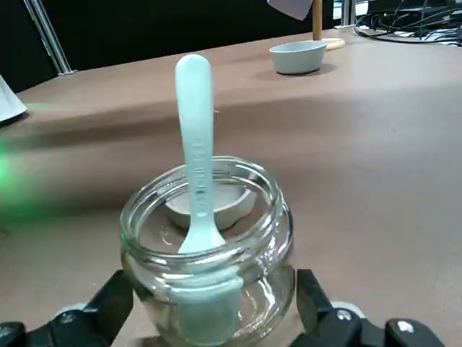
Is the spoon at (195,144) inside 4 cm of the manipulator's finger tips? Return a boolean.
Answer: false
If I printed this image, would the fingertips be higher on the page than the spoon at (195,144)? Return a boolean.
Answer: false
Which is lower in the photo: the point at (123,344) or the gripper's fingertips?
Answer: the point at (123,344)
